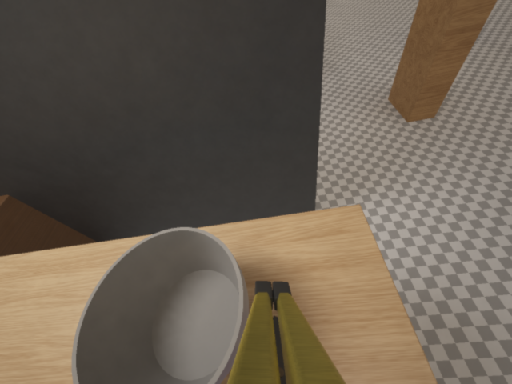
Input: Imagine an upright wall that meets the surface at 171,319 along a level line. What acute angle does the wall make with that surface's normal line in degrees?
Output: 0 deg.
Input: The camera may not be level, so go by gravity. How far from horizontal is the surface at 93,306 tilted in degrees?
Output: 87 deg.
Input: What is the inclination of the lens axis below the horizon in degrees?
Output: 51 deg.
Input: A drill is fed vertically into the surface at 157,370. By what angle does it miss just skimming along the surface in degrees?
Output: 23 deg.
